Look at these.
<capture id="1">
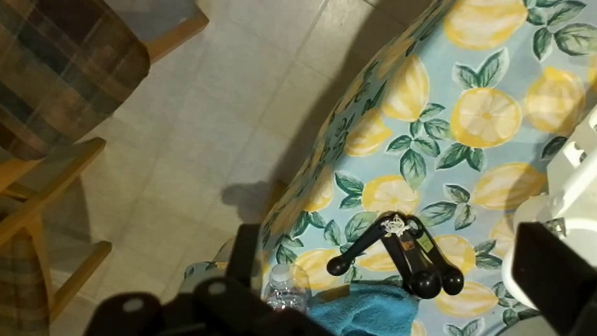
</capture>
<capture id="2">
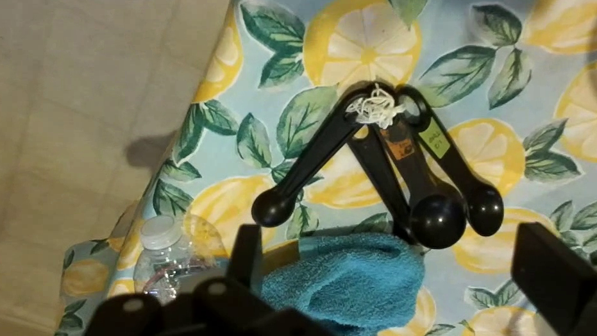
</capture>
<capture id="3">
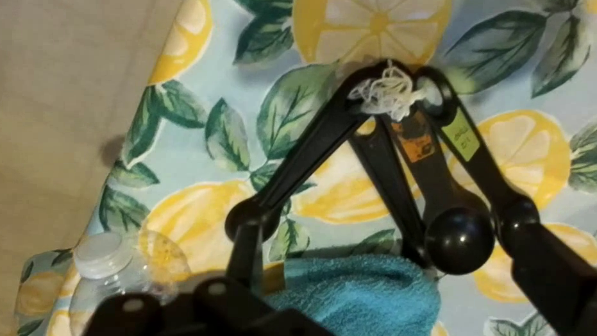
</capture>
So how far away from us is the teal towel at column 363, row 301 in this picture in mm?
281 mm

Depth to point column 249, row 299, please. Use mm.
111 mm

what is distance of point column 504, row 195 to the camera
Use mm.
266 mm

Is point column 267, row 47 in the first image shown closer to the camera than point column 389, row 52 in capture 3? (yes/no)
no

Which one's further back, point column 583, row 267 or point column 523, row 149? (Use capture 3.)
point column 523, row 149

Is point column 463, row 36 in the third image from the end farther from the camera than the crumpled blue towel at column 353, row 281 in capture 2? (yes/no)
yes

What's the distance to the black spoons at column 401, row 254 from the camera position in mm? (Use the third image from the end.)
644 mm

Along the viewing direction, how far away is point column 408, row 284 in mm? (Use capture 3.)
274 mm

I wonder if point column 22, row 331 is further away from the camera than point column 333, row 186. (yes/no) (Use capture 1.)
yes

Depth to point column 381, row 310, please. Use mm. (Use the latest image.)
284 mm

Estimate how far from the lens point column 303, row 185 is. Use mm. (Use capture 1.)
780 mm

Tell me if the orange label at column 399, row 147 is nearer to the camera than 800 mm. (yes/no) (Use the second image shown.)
yes

